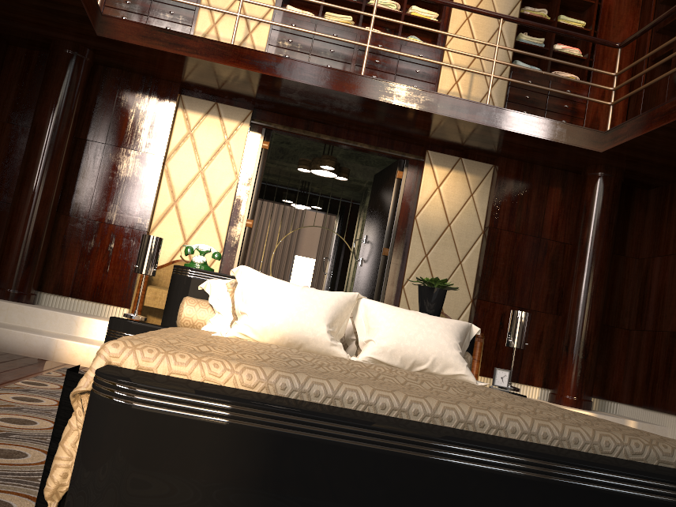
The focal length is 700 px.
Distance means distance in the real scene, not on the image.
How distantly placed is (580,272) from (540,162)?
38.5 inches

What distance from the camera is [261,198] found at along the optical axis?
7587 mm

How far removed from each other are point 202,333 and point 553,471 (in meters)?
1.78

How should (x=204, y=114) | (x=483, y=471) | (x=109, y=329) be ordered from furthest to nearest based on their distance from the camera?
(x=204, y=114) → (x=109, y=329) → (x=483, y=471)

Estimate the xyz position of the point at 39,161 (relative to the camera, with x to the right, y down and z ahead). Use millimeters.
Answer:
(-2144, -660, 4954)

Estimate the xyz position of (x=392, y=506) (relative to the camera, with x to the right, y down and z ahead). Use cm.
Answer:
(10, 45, 125)

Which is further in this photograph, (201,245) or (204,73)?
(204,73)

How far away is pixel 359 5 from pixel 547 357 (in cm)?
341

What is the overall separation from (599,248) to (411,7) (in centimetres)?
264

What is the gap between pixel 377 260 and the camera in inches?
238

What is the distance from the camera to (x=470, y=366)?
10.9ft

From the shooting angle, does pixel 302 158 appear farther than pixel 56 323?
Yes

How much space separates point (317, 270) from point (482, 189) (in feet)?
7.60

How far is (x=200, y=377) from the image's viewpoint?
1.45m

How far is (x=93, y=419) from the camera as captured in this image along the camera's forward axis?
1.23 metres

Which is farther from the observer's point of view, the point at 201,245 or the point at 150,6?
the point at 150,6

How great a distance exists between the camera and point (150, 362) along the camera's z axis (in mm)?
1440

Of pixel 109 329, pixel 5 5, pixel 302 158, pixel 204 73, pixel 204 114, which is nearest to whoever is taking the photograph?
pixel 109 329

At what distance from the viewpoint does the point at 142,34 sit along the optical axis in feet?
16.0

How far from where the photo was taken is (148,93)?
5.50 m

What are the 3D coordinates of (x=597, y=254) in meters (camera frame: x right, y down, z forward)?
(2.04, 0.01, 5.57)

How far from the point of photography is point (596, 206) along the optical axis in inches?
221

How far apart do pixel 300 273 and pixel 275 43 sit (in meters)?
2.64
